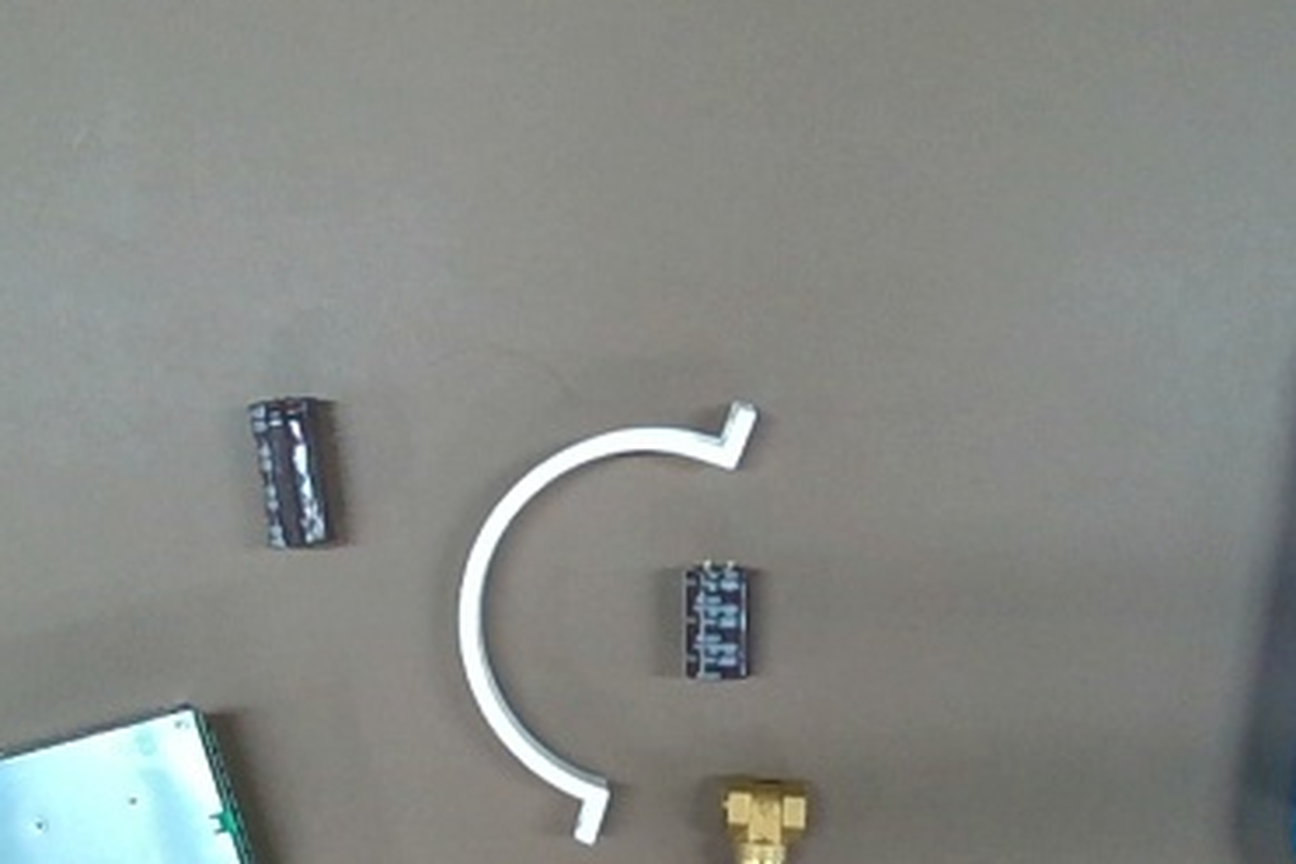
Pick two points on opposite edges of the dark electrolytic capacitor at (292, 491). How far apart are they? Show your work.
Actual span ≈ 6.1 cm
Opposite edges: (290, 398), (294, 544)
Span in the image = √((294 - 290)² + (544 - 398)²) = 146 px
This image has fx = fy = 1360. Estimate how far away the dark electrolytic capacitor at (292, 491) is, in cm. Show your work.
Depth = focal length × actual span / span in the image = 1360 × 6.1 / 146 = 56.8 cm
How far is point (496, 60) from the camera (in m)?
0.564
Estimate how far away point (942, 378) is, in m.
0.580
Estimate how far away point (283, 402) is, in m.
0.563
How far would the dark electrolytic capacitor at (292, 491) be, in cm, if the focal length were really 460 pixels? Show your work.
Depth = focal length × actual span / span in the image = 460 × 6.1 / 146 = 19.2 cm
